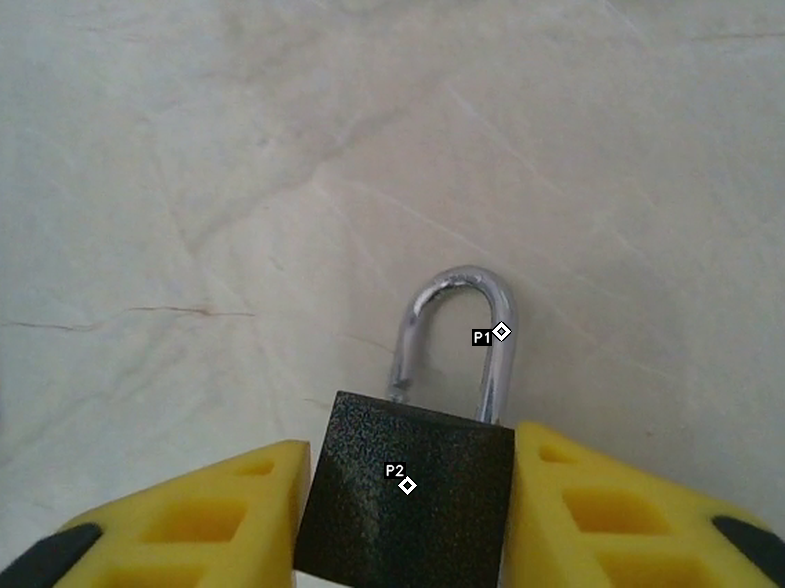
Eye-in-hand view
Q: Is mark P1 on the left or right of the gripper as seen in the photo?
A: right
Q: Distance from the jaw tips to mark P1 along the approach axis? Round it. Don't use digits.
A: one inch
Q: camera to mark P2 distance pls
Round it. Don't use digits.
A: three inches
